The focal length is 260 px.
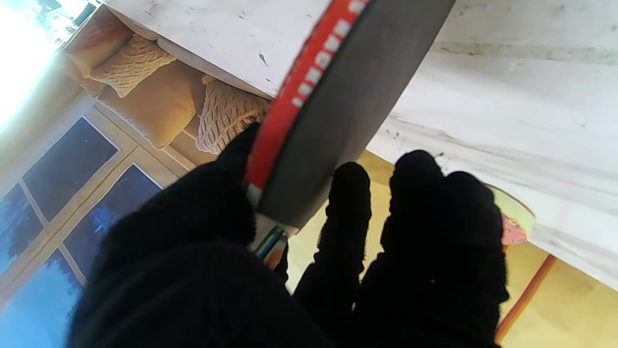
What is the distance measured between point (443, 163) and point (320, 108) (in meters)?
0.28

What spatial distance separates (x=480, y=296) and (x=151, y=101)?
0.75 meters

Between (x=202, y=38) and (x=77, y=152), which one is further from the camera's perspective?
(x=77, y=152)

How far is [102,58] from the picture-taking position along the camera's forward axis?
78.2 cm

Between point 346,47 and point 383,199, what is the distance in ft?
1.31

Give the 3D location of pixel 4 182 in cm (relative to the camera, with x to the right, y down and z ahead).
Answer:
(-79.3, 1.6, 67.4)

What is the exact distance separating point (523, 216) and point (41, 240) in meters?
0.86

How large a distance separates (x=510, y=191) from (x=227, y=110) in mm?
517

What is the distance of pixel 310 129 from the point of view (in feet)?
0.24

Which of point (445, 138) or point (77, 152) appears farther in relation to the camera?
point (77, 152)

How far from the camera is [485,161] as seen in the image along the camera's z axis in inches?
9.99

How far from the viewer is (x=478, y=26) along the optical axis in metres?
0.15

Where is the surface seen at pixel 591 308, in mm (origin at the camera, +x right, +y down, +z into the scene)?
(380, 176, 344)

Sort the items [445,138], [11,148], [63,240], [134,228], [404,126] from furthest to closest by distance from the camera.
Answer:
[11,148] → [63,240] → [404,126] → [445,138] → [134,228]

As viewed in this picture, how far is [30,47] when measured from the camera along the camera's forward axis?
2.89 m

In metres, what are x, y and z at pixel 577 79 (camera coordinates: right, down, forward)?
(0.146, -0.052, 0.139)

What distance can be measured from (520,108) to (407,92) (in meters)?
0.09

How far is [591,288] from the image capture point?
352 millimetres

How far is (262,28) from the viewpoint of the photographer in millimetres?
288

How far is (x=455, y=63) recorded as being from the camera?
0.18m

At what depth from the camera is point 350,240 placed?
0.12 meters

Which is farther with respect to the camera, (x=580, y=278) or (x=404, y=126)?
(x=580, y=278)

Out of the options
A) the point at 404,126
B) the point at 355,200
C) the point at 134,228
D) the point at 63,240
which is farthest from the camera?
the point at 63,240
